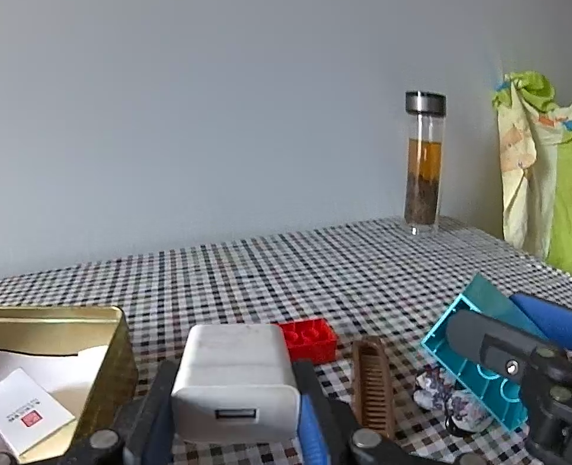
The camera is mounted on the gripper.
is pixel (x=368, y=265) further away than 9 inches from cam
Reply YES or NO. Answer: YES
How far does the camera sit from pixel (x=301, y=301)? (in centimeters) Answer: 33.8 centimeters
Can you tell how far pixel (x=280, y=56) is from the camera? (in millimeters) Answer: 450 millimeters
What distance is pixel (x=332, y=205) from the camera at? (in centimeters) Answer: 54.6 centimeters
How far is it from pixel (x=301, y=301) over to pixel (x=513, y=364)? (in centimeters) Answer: 24.6 centimeters
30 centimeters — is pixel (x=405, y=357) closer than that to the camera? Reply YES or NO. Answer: YES
